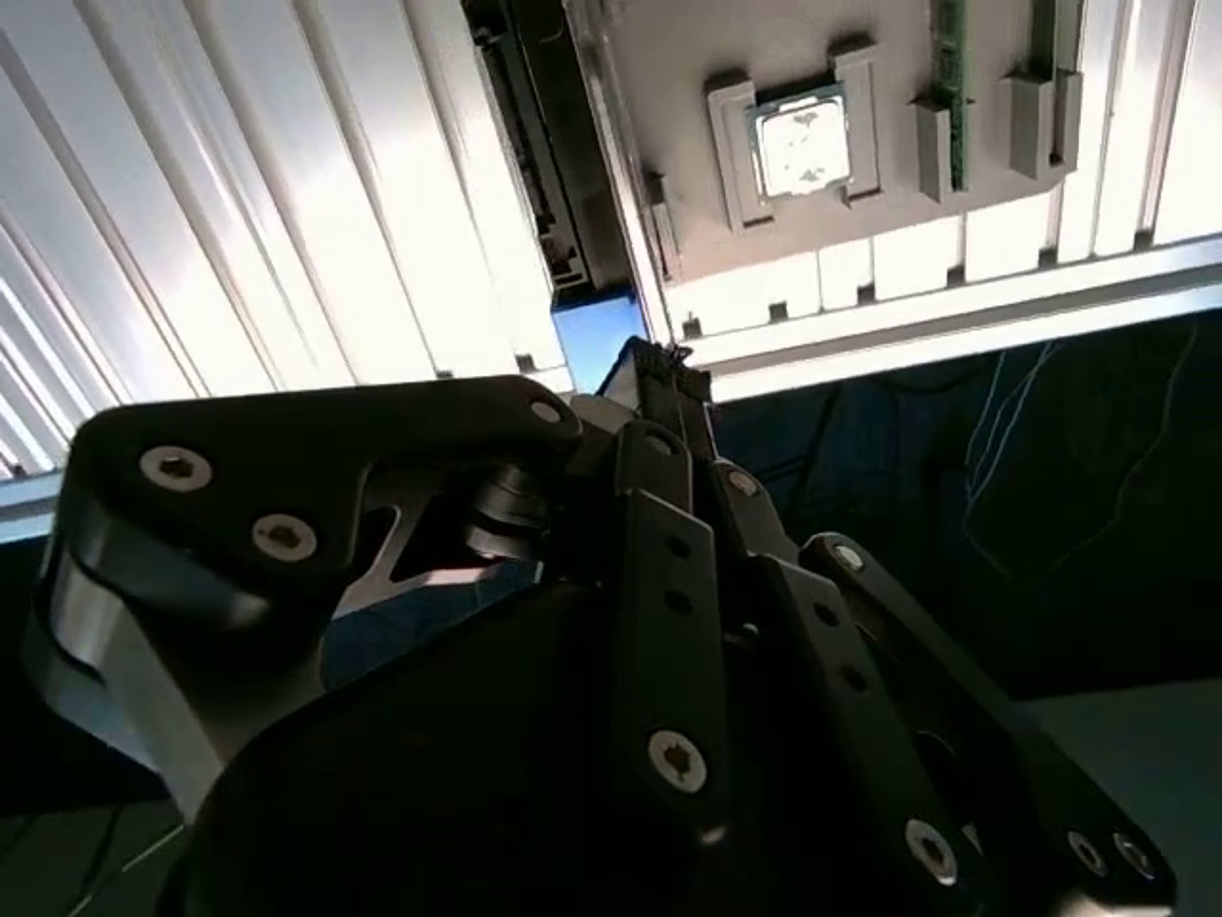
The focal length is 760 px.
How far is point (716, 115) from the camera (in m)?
0.283
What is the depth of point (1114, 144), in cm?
30.3
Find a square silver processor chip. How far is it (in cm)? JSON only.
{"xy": [799, 134], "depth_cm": 28.5}
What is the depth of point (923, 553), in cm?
146.4
